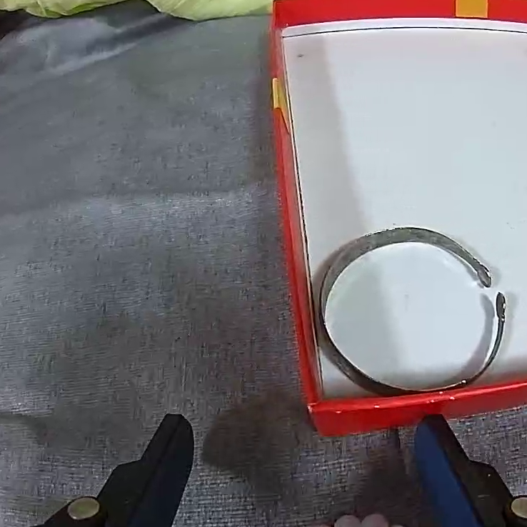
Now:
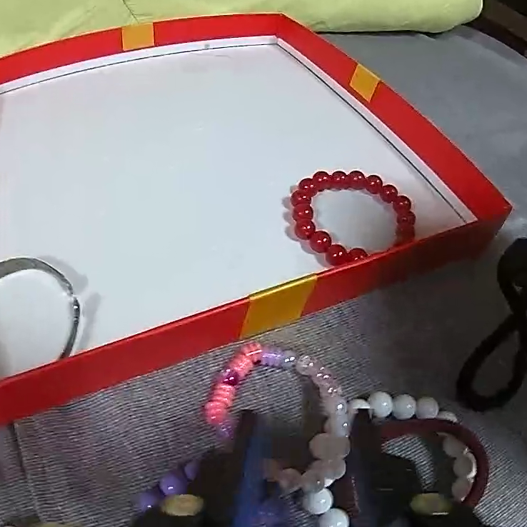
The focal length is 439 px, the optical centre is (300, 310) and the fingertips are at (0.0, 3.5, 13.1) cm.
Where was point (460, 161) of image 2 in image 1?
out of view
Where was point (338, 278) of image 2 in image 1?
out of view
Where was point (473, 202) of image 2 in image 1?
out of view
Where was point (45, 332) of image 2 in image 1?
[450, 321]
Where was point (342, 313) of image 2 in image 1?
out of view
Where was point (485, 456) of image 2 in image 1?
out of view
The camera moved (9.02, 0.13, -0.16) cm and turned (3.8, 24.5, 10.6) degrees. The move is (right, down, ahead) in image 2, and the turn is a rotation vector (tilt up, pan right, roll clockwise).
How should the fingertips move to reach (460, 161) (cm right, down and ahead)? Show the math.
Same point in image 1: out of view, so can't triangulate
Depth ≈ 21.7 cm
Right of the camera ≈ 8.6 cm
Down from the camera ≈ -8.1 cm
Offset = (right, down, depth) − fingertips = (8.6, -8.1, 21.7) − (0.0, 3.5, 13.1) = (8.6, -11.6, 8.6) cm
Between the fingers? no
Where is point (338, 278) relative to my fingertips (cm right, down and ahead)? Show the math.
Same point in image 1: out of view, so can't triangulate
Depth ≈ 16.3 cm
Right of the camera = (x − centre x) × depth / focal length = (338 − 300) × 16.3 / 439 = 1.4 cm
Down from the camera = (y − centre y) × depth / focal length = (278 − 310) × 16.3 / 439 = -1.2 cm
Offset = (right, down, depth) − fingertips = (1.4, -1.2, 16.3) − (0.0, 3.5, 13.1) = (1.4, -4.7, 3.2) cm
Between the fingers? no
